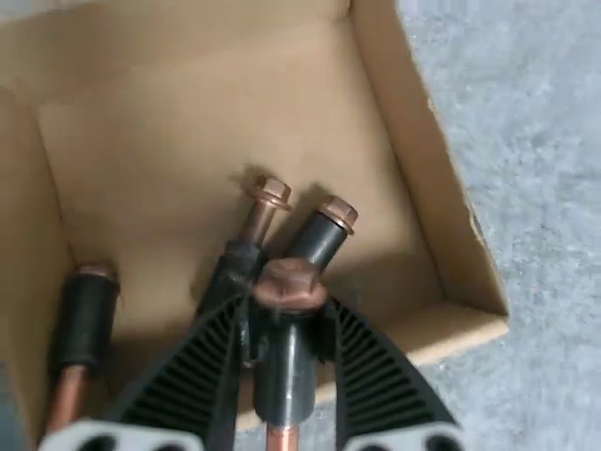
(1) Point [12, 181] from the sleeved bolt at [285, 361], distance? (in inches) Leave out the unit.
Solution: 4.8
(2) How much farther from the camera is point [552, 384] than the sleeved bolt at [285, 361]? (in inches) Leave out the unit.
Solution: 2.8
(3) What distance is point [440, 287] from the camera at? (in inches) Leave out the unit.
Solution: 7.4
